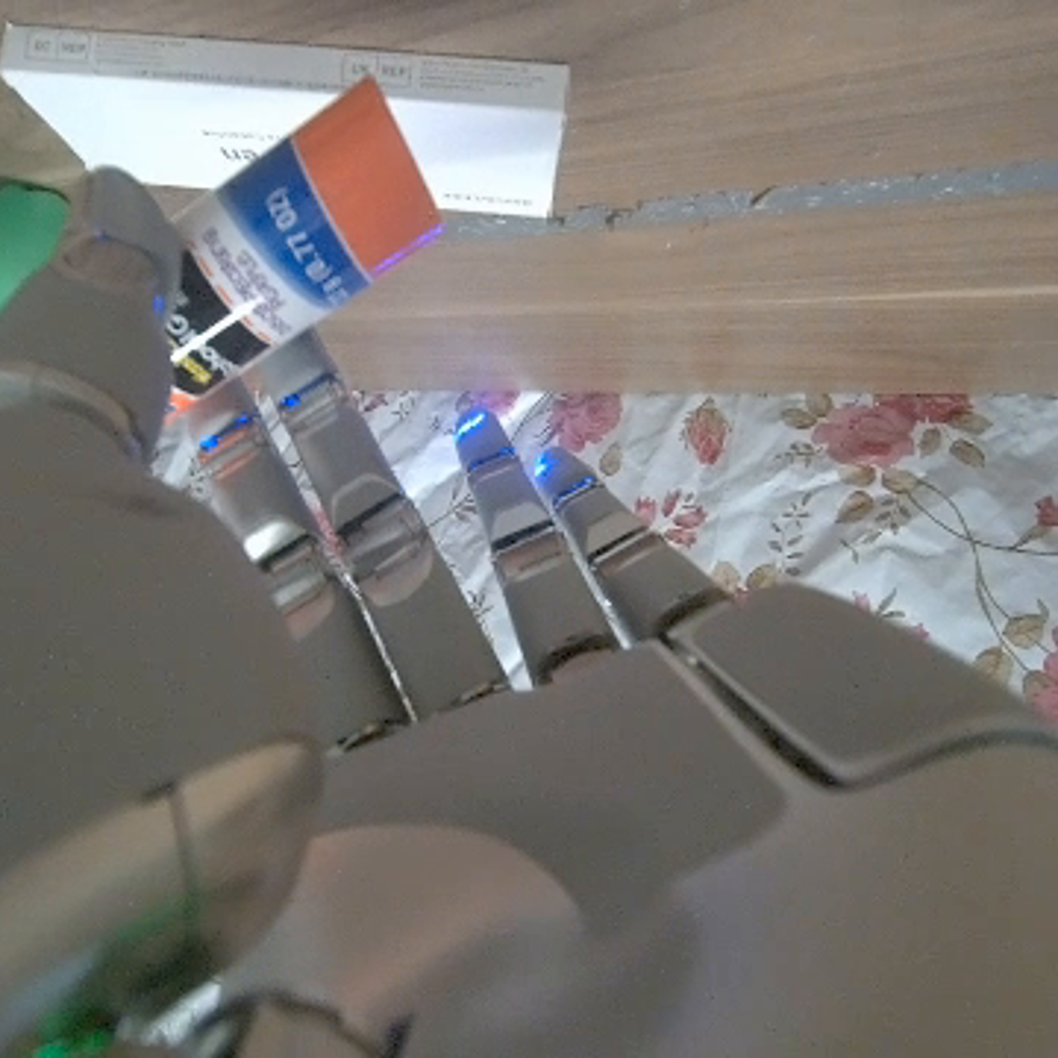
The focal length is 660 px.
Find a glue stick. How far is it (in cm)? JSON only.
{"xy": [315, 218], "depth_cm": 10.8}
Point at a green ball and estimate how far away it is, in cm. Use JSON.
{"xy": [4, 245], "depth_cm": 30.0}
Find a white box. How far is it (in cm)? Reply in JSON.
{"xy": [166, 107], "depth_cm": 22.4}
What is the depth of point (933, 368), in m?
0.415
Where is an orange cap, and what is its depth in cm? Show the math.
Pixel: (348, 145)
Opposite edges: (320, 202), (410, 157)
Apparent size = √((410 − 320)² + (202 − 157)²) = 101 px
Real size ≈ 1.6 cm
Distance from the camera = focal length × real size / apparent size = 660 × 1.6 / 101 = 10.5 cm
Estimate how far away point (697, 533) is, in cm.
49.4
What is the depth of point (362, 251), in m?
0.112
